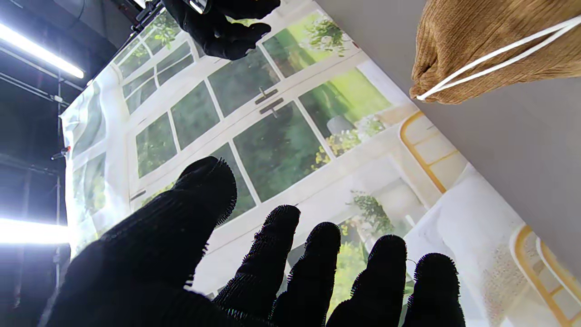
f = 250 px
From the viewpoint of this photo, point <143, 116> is 86.6 cm away.
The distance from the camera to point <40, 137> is 242.6 cm.
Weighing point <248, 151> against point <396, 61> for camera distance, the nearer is point <396, 61>.
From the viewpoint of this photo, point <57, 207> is 215.2 cm away.
